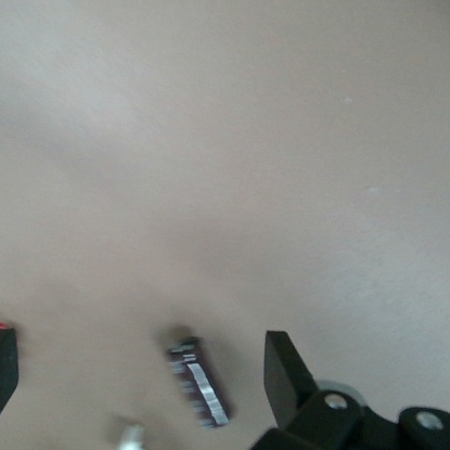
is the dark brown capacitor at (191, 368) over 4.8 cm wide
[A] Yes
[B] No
B
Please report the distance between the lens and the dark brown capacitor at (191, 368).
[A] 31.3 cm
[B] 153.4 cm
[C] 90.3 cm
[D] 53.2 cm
A
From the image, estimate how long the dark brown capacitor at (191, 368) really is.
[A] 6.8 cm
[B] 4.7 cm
A
